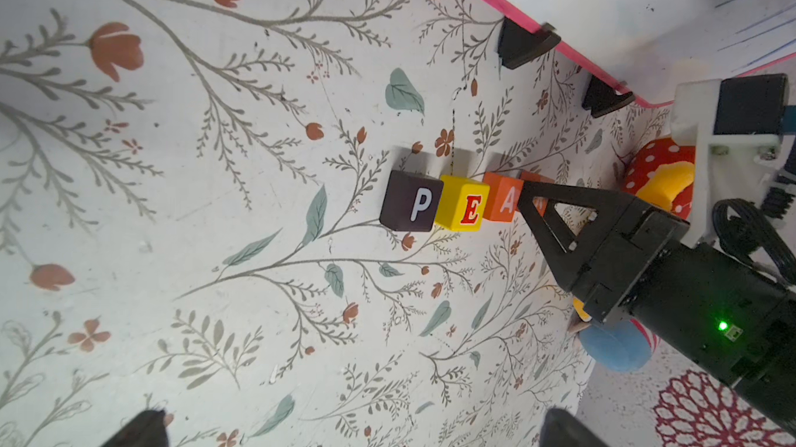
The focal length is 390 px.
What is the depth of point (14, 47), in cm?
11.2
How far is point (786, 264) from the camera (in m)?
0.194
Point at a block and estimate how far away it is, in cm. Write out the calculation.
Location: (412, 197)
Endpoints: (405, 230), (418, 174)
Size in the image = √((418 - 405)² + (230 - 174)²) = 57 px
Physical size ≈ 2.9 cm
Depth = focal length × physical size / size in the image = 390 × 2.9 / 57 = 19.8 cm
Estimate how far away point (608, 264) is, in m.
0.227
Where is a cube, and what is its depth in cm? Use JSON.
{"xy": [505, 187], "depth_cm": 25.9}
